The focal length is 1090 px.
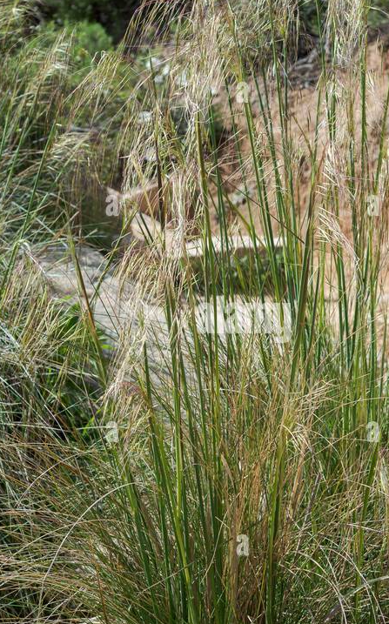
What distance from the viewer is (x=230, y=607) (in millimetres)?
2411

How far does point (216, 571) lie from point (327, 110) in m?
1.15

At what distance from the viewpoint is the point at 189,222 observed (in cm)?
252

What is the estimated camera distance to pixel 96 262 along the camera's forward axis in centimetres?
547

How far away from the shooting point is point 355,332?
280cm

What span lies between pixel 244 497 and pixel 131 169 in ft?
2.58

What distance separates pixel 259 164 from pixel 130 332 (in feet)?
2.02

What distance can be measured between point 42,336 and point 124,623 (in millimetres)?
1099

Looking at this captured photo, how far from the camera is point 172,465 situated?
2.73 m

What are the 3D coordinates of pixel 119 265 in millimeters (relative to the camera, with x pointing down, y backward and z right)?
(-111, -2616, -177)

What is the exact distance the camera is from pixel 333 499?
103 inches

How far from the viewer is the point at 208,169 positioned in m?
2.59

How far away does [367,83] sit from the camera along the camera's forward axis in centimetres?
288

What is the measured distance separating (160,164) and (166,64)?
0.43 meters

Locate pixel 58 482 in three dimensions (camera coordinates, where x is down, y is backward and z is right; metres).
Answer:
(0.45, -2.86, -0.35)

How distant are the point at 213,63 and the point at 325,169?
452mm

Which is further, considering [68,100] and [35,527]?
[68,100]

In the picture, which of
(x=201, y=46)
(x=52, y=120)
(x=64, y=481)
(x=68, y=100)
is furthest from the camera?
(x=52, y=120)

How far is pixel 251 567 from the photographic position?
2.45 m

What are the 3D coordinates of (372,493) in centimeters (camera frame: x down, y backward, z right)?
(45, -267, 44)

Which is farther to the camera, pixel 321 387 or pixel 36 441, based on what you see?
pixel 36 441

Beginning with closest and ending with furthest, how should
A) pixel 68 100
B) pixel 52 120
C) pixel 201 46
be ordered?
pixel 201 46 → pixel 68 100 → pixel 52 120

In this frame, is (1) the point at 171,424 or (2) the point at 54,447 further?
(2) the point at 54,447
